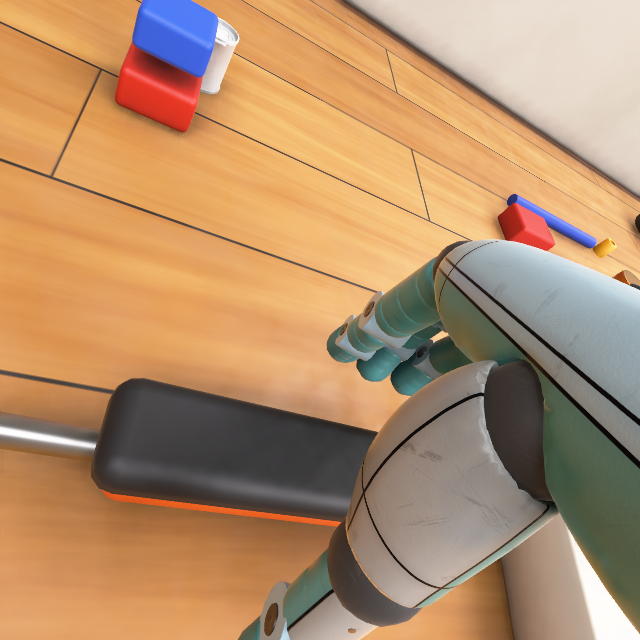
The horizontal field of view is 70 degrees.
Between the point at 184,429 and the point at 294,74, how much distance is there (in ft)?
1.511

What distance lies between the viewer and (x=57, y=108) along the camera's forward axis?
30.7 centimetres

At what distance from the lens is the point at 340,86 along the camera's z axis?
1.826 ft

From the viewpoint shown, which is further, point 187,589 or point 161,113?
point 161,113

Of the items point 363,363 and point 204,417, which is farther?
point 363,363

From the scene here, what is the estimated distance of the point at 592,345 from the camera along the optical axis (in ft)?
0.243

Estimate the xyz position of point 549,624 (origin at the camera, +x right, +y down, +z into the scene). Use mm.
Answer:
(129, 171, 255)

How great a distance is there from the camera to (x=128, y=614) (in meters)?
0.186

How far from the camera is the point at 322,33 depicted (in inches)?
24.23

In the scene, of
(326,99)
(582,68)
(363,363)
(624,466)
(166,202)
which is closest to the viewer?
(624,466)

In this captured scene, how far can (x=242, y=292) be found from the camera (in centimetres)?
30.6

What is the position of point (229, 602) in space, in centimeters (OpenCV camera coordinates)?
(-4.1, 12.8, 20.6)

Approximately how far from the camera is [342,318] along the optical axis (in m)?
0.343

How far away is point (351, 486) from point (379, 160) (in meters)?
0.398

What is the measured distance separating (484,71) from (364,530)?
0.926 meters

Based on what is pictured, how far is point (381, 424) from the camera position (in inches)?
12.12

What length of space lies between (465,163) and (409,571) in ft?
2.077

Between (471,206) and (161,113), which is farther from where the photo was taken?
(471,206)

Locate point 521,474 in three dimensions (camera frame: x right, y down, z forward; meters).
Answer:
(0.036, 0.027, 0.080)

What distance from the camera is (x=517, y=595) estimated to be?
278mm

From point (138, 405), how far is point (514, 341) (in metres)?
0.141

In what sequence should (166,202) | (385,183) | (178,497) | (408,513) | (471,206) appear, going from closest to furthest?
1. (408,513)
2. (178,497)
3. (166,202)
4. (385,183)
5. (471,206)

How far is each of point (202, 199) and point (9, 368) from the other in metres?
0.175
